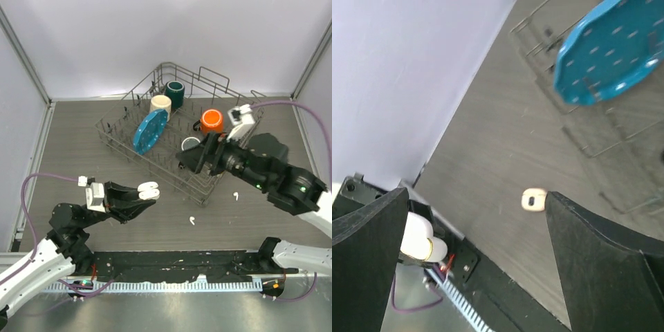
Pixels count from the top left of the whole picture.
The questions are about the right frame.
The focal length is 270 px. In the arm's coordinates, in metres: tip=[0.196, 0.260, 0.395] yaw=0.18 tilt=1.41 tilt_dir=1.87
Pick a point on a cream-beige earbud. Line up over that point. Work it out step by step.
Cream-beige earbud: at (533, 200)
Spot straight below the gripper: (629, 270)
Offset right in the picture ≈ -0.133 m
Offset up in the picture ≈ 0.136 m
Picture right, in the arm's axes = (cos(yaw), sin(yaw)) = (cos(0.18), sin(0.18)) = (0.984, 0.179)
Picture up, in the arm's axes = (-sin(yaw), cos(yaw)) = (-0.179, 0.984)
Move = offset right · picture right + offset up · picture up = -0.133 · (0.984, 0.179) + 0.136 · (-0.179, 0.984) = (-0.155, 0.110) m
Target = tip + move = (0.196, 0.260) + (-0.155, 0.110) = (0.041, 0.370) m
Length of the move = √((-0.155)² + 0.110²) = 0.190 m
Already lined up (within 0.02 m)? 0.190 ≥ 0.02, so no
